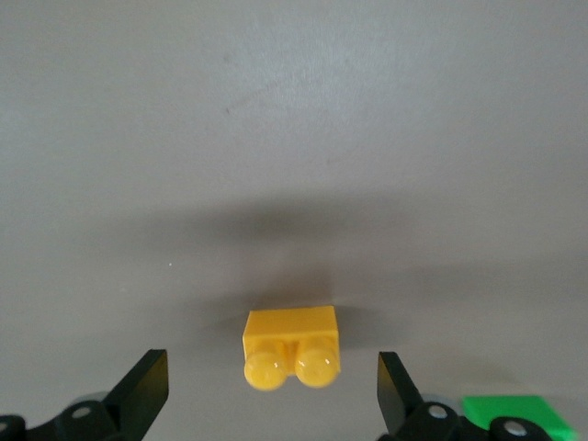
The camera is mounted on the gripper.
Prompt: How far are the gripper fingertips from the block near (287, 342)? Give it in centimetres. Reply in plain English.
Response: Roughly 6.4 cm.

